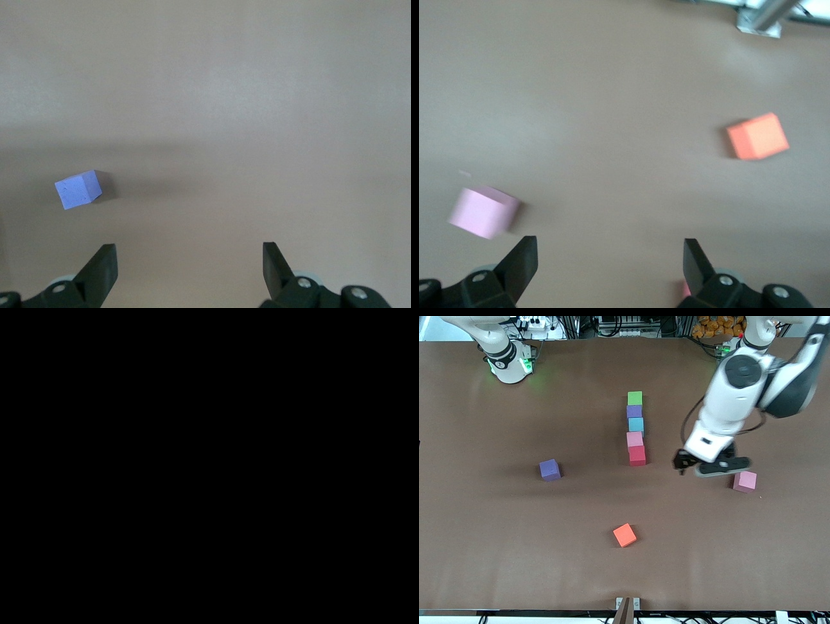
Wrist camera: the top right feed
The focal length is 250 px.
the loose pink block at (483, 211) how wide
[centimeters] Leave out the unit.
11.0

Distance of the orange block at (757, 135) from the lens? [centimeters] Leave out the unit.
42.7

